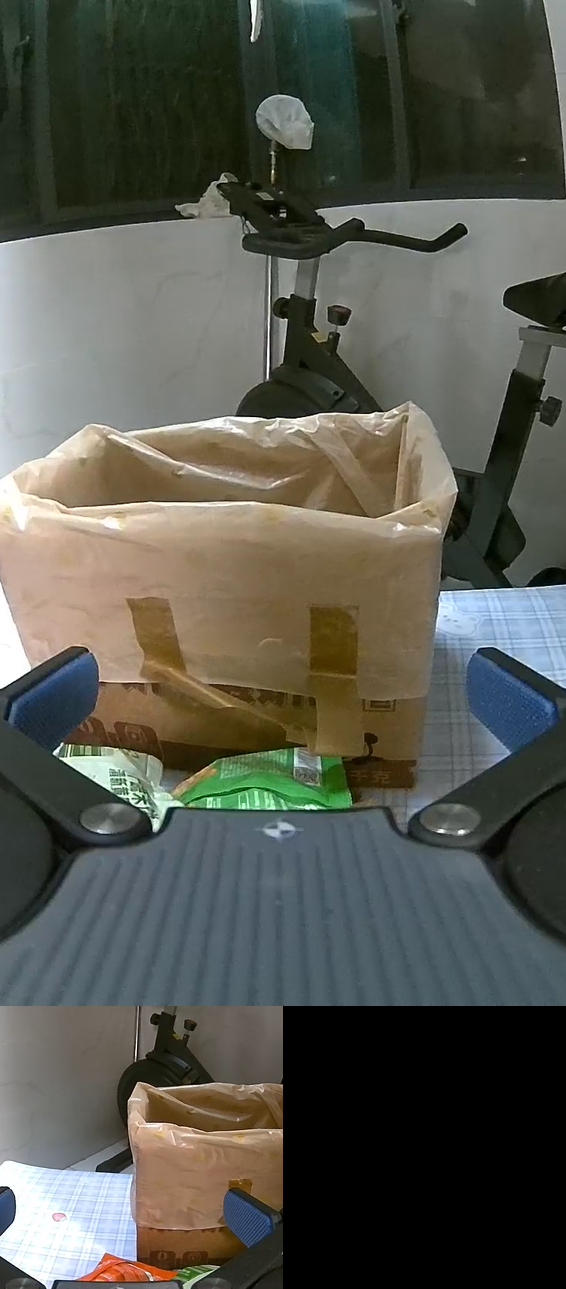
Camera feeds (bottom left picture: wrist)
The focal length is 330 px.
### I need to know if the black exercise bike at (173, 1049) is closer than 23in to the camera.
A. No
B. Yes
A. No

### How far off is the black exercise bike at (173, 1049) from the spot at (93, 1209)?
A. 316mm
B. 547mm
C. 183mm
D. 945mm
D. 945mm

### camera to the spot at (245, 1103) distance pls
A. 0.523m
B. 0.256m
A. 0.523m

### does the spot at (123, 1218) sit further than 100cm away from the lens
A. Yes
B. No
B. No

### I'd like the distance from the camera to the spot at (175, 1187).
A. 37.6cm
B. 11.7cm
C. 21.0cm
A. 37.6cm

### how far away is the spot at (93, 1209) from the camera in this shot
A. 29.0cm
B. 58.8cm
B. 58.8cm

